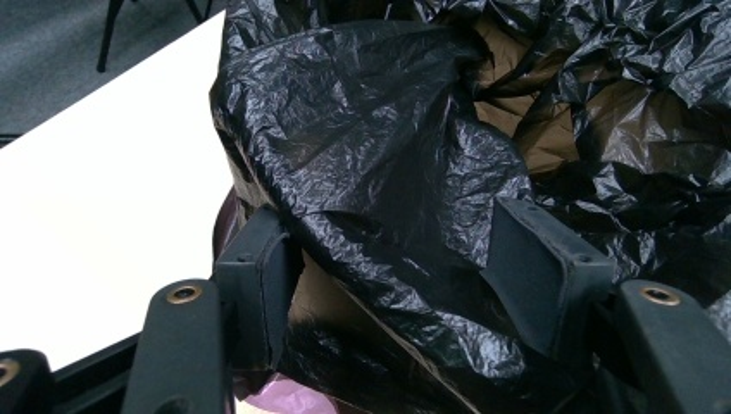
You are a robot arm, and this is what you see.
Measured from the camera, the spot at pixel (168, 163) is 39.7 centimetres away.
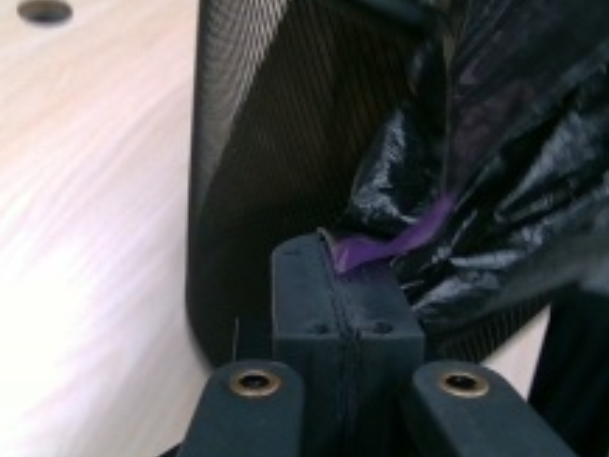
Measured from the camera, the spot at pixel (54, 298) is 37.3 centimetres away.
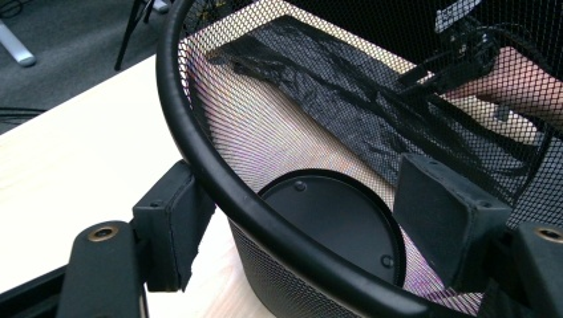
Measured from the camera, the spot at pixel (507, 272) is 6.3 centimetres away.
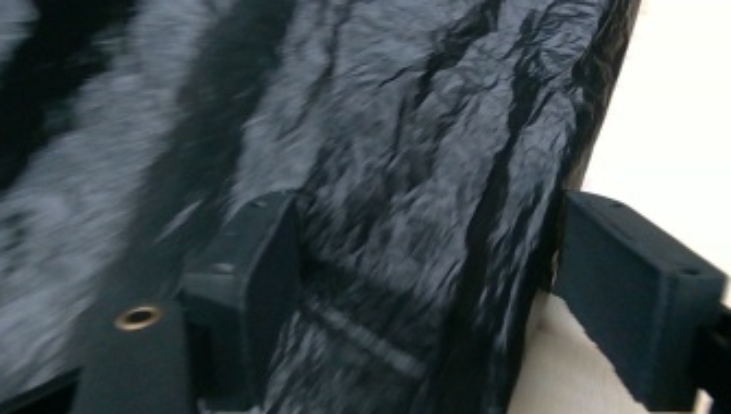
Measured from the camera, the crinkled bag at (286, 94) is 14.2 centimetres away.
